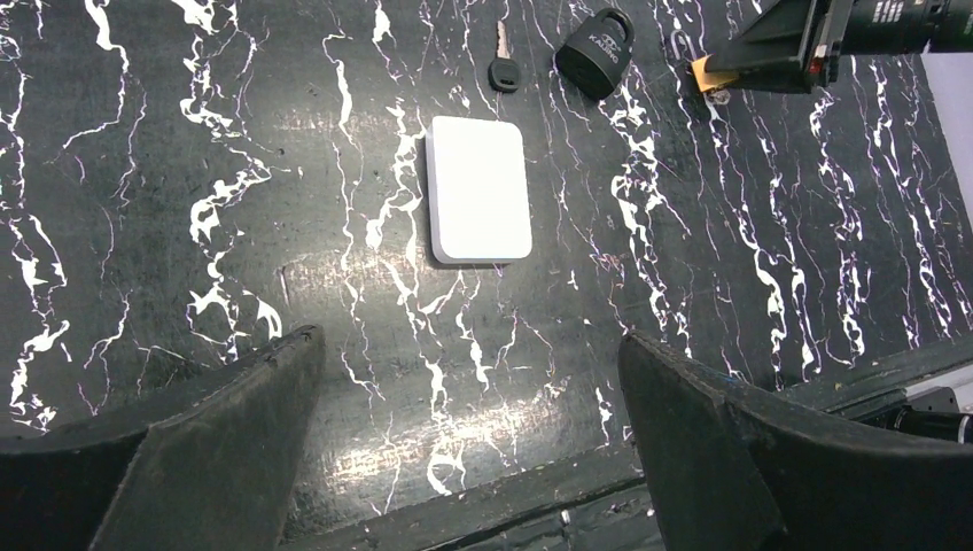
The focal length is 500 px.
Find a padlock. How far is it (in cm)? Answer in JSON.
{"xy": [592, 57], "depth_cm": 40.3}
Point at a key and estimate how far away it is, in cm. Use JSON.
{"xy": [505, 71], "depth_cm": 40.0}
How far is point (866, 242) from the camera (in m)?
0.542
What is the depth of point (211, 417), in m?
0.087
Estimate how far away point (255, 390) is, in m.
0.104
